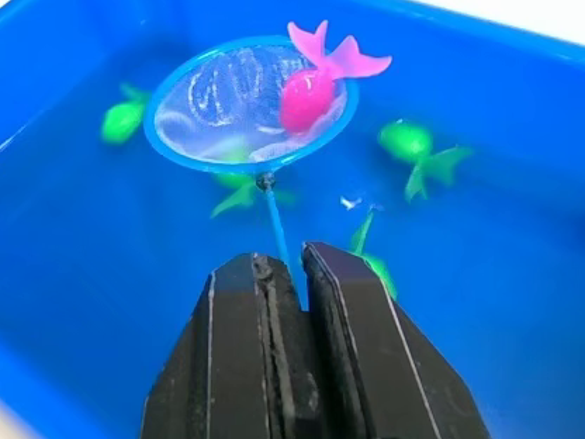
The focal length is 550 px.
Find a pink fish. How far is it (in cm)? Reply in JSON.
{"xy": [307, 94], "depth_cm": 19.1}
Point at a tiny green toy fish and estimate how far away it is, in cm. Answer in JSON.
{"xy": [408, 141], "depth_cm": 22.1}
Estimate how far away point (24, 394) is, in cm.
14.2
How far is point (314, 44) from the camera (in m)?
0.197
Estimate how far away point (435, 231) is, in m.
0.206
